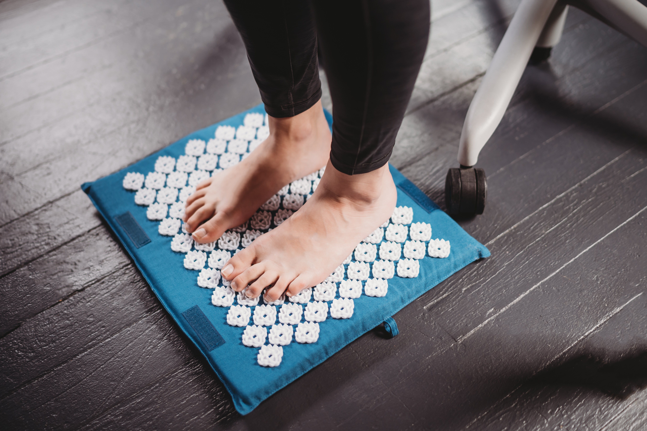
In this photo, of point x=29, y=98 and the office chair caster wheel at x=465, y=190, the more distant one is point x=29, y=98.
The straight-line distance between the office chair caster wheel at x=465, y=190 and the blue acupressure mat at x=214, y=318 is 32.6 cm.
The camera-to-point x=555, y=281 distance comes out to 67.8 cm.
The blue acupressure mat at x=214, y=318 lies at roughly 64.8 cm from the camera.
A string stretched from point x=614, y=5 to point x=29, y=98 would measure 84.3 cm.
